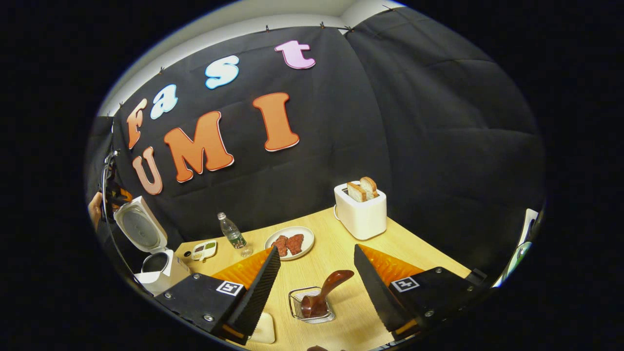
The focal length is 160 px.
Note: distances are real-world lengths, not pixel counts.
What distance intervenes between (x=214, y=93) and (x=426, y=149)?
1038mm

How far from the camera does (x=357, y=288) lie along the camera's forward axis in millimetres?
282

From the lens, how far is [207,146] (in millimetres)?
593

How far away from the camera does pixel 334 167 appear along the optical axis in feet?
2.521

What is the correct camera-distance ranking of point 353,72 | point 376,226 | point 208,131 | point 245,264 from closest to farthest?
1. point 245,264
2. point 376,226
3. point 208,131
4. point 353,72

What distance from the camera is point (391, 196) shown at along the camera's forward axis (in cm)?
84.7

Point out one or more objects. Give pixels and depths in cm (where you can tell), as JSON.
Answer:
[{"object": "bottle", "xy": [234, 235], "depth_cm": 48.2}, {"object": "wire chopstick holder", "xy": [319, 320]}, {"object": "toaster", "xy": [360, 214], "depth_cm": 42.0}, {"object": "rice cooker", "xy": [156, 265]}, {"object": "bench", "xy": [419, 243], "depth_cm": 35.0}]

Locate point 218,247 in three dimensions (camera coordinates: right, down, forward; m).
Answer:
(-0.465, 0.383, 0.594)

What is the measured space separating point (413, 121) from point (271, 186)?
75.9cm

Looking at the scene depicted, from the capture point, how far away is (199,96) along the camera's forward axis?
0.513 metres

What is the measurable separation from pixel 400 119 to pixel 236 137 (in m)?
0.789

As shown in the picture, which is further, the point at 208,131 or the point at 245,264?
the point at 208,131

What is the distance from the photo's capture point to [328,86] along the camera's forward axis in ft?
2.162

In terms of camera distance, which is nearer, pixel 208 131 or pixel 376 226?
pixel 376 226

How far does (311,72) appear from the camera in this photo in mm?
623

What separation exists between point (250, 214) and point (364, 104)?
2.901 ft

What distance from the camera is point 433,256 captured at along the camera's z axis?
0.277 metres

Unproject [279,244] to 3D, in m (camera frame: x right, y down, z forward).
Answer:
(-0.128, 0.281, 0.532)
